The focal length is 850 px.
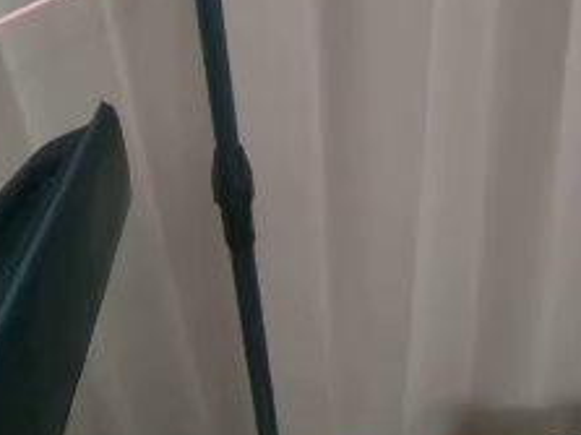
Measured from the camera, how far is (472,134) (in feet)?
3.219

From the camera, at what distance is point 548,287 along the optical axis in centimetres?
112.3

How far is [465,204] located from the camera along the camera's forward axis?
41.22 inches

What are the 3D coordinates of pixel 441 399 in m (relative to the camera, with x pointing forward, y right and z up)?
(1.290, 0.235, -0.277)

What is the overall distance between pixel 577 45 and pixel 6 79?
23.68 inches

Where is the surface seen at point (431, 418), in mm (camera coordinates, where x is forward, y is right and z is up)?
(1309, 222, -308)

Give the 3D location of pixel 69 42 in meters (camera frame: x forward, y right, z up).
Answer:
(0.897, -0.224, 0.181)

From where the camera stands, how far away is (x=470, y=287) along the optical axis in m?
1.155

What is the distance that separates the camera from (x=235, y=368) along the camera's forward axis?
4.092ft

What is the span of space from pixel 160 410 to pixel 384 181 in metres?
0.514

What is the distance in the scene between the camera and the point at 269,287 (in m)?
1.115

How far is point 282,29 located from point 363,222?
0.963 ft

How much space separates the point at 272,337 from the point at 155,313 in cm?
16.2

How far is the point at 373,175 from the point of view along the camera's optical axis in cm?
102.7

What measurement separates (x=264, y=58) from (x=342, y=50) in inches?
3.53

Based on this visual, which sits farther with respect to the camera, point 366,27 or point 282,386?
point 282,386

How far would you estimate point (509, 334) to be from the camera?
3.958 feet

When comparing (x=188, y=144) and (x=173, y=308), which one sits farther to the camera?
(x=173, y=308)

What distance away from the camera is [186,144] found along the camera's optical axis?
99.1 cm

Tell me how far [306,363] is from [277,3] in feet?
1.884
